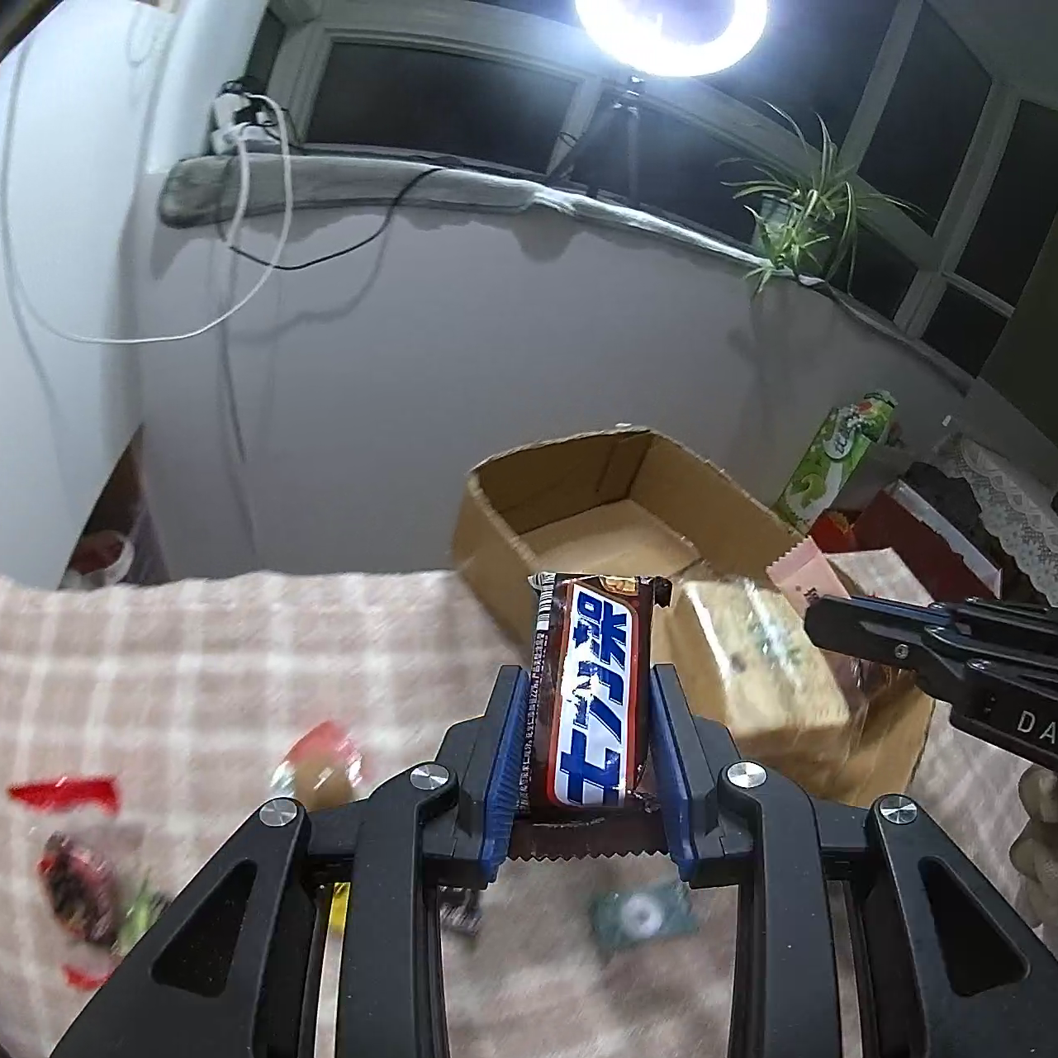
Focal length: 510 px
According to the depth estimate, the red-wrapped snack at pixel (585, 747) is ten centimetres from the camera.
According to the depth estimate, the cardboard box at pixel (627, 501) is thirty-eight centimetres from the camera.
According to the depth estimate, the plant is fifty-three centimetres from the camera.
